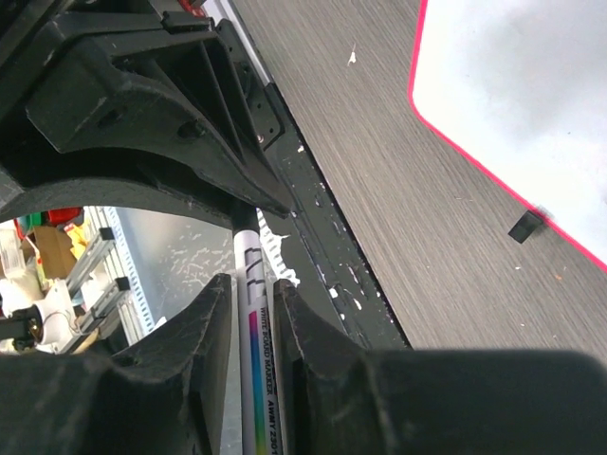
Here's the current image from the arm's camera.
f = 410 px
In camera coordinates, the point at 389,147 has a depth of seventeen inches.
The distance from the camera to the point at 321,129 is nineteen inches.
The image puts the point at 43,272 at a depth of ninety-nine inches.
The point at 82,344 has a depth from the camera of thirty-six inches.
In this image, the depth of the point at 396,69 is roughly seventeen inches.
The depth of the point at 169,336 is three inches.
Measured from the camera, the point at 227,166 is five inches away.
